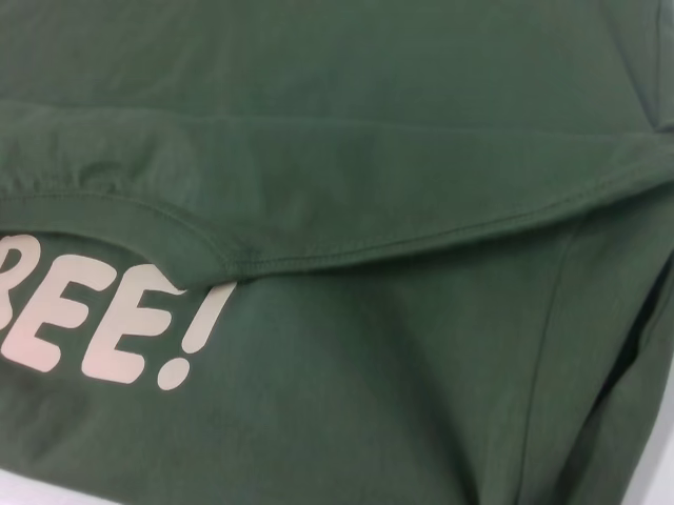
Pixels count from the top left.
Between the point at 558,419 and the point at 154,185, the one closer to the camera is the point at 558,419.
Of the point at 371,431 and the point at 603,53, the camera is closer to the point at 371,431.
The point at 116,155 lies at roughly 13 inches from the camera.
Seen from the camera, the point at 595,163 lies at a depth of 10 inches.
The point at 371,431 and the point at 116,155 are 8 inches apart.
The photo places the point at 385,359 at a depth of 9 inches.
